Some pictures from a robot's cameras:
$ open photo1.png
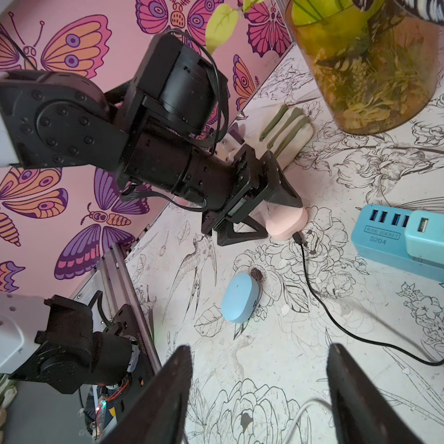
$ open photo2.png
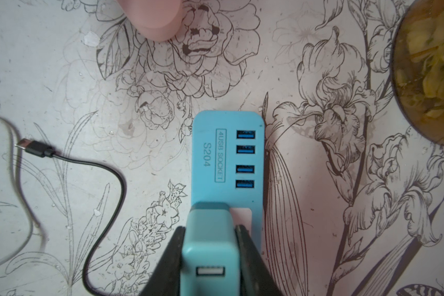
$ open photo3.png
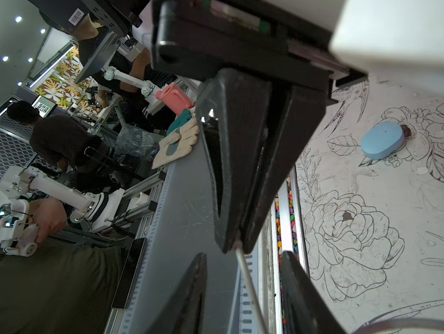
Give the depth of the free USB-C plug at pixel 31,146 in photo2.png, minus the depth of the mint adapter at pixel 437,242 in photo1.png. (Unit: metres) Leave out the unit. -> -0.051
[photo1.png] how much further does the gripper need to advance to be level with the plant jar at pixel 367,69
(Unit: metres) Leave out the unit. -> 0.273
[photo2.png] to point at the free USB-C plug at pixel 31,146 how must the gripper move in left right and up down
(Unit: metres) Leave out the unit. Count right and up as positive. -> -0.136, 0.023
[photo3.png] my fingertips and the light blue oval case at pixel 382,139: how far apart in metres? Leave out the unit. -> 0.306
